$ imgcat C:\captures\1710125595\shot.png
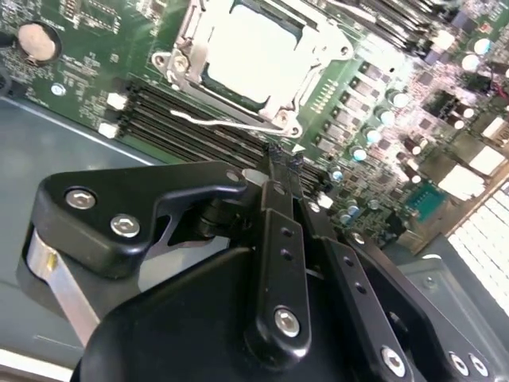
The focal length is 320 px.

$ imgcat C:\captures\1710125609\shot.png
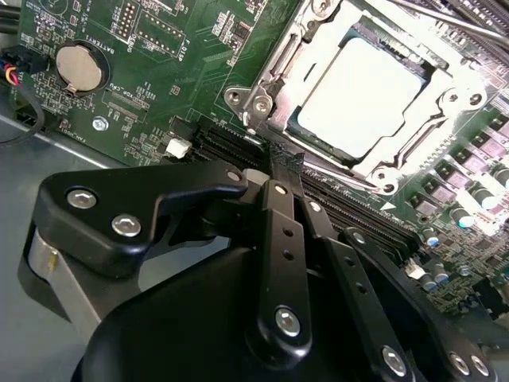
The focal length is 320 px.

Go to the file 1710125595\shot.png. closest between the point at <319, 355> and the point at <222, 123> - The point at <319, 355>
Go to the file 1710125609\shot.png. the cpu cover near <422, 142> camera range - 0.149 m
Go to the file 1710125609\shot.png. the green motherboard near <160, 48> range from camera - 0.138 m
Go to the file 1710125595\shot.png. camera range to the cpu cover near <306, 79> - 0.187 m
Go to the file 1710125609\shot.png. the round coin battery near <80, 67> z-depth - 0.138 m
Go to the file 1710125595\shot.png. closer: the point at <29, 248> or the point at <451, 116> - The point at <29, 248>
